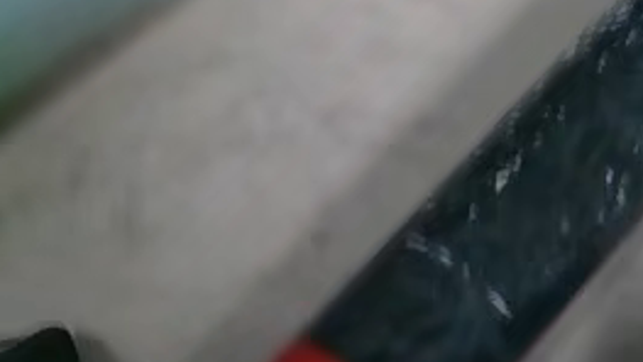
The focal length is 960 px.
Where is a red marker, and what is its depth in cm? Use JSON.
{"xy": [507, 248], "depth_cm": 8.9}
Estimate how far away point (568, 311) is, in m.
0.10
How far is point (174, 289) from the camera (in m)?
0.10
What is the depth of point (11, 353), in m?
0.08
